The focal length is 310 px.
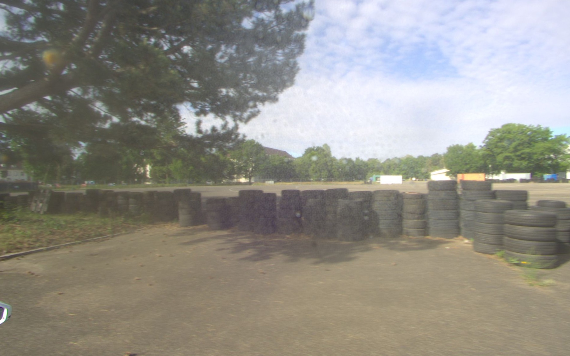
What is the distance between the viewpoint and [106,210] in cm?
1120

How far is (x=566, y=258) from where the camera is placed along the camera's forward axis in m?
5.40

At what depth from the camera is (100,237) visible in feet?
26.4

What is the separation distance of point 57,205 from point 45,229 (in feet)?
29.3

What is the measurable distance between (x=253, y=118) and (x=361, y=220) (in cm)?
612

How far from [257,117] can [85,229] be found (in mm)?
6500

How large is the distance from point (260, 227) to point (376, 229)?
3094mm

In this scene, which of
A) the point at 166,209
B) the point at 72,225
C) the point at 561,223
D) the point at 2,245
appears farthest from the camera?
the point at 166,209

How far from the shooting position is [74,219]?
997 cm

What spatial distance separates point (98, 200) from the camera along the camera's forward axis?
1420 centimetres

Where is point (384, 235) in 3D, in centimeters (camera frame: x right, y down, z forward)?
(241, 133, 748)

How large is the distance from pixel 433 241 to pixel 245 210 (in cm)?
502

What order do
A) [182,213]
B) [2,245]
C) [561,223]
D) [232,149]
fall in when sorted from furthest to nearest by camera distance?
[232,149] → [182,213] → [2,245] → [561,223]

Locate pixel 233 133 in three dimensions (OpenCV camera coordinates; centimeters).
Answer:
(-228, -186, 1380)

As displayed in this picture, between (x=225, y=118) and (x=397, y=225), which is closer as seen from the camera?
(x=397, y=225)

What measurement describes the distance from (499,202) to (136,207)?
1233 cm

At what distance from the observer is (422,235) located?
24.3ft

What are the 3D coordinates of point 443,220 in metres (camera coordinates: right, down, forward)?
(3.66, 0.94, 7.14)

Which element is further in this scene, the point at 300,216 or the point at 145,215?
the point at 145,215

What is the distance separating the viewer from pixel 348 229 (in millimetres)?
7124

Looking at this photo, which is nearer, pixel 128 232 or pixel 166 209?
pixel 128 232

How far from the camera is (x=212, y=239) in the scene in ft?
25.6

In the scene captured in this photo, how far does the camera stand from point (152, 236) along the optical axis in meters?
8.31
